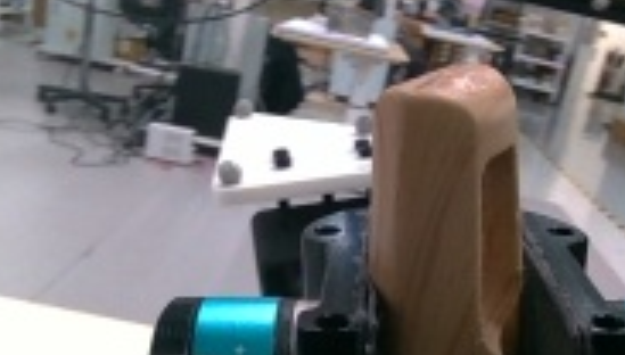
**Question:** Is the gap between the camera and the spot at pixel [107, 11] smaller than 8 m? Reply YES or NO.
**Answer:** YES.

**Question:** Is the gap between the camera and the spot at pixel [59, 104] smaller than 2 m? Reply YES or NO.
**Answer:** NO.

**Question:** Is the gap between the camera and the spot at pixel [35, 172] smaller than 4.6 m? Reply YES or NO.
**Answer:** YES.

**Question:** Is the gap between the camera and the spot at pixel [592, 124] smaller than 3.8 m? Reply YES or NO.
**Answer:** NO.

